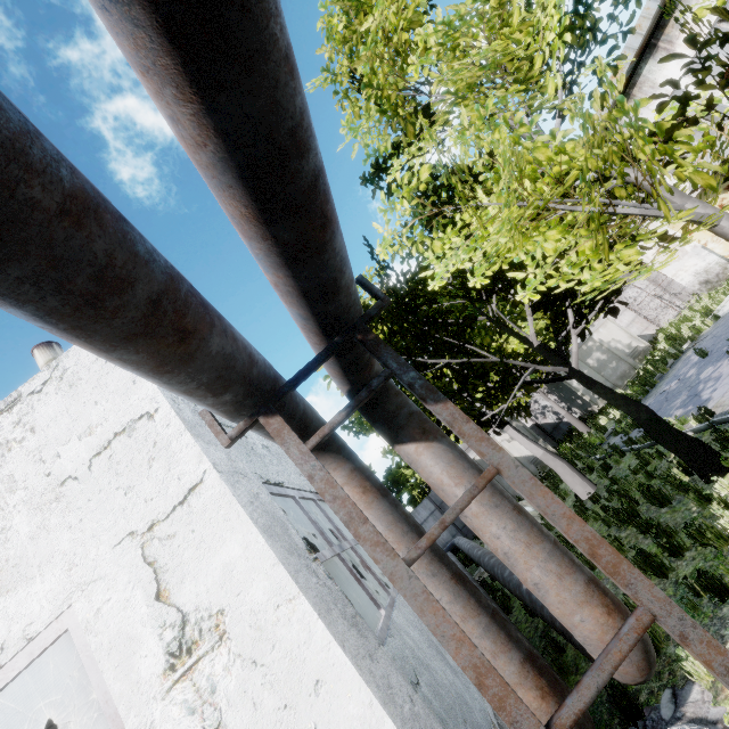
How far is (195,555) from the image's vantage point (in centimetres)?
369

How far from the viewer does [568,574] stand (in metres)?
3.57

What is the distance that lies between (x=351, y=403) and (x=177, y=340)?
1.33 metres

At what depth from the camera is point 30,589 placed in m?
3.78

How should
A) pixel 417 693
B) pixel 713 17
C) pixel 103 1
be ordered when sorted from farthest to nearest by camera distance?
pixel 713 17 > pixel 417 693 > pixel 103 1

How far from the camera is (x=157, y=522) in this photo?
387cm

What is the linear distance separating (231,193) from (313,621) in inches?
140

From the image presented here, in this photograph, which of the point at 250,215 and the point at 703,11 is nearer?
the point at 250,215

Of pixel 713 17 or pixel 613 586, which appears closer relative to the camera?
pixel 613 586

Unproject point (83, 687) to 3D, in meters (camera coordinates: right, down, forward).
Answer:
(-8.92, 10.26, 11.59)

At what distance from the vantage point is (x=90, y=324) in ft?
4.83

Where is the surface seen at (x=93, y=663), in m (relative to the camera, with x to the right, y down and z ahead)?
(-2.58, 2.86, 3.48)

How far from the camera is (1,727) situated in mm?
9172

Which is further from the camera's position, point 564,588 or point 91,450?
point 91,450

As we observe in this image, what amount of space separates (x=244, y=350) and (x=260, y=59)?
1.60 meters

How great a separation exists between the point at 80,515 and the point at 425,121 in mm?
5365

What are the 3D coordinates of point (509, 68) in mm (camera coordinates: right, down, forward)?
(1623, -3304, 4074)

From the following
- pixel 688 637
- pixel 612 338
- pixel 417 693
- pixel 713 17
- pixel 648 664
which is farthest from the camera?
pixel 612 338

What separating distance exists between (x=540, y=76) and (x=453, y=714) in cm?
763

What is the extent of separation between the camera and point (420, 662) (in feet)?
16.0

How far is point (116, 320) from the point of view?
60.1 inches

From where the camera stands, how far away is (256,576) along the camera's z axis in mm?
3543

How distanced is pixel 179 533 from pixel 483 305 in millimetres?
9932
